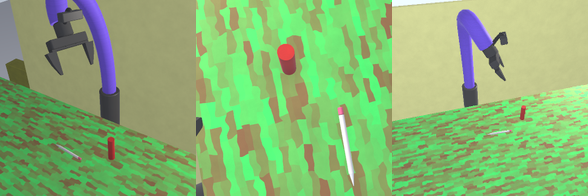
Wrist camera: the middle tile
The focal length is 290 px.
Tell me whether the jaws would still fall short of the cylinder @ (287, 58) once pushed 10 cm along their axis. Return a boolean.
True
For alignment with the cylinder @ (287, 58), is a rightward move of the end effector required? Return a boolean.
False
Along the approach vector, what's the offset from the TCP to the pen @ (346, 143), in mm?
About 251 mm along the axis.
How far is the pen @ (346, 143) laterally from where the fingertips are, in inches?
It comes to 1.4 in right.
